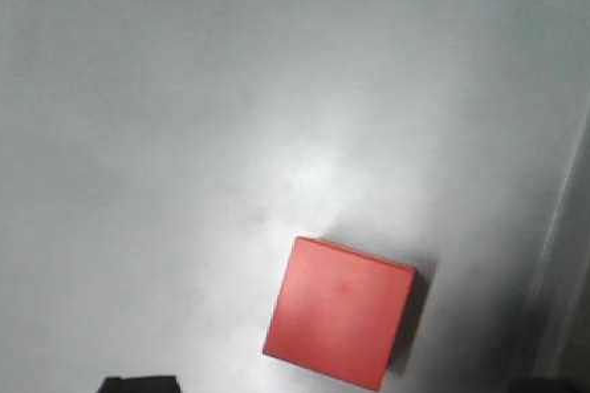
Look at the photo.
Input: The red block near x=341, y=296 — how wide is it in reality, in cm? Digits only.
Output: 3.5
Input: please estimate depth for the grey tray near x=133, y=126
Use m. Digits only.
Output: 0.237
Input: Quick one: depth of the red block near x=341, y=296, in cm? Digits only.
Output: 18.9
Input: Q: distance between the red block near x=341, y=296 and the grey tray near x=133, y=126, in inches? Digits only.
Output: 4.2
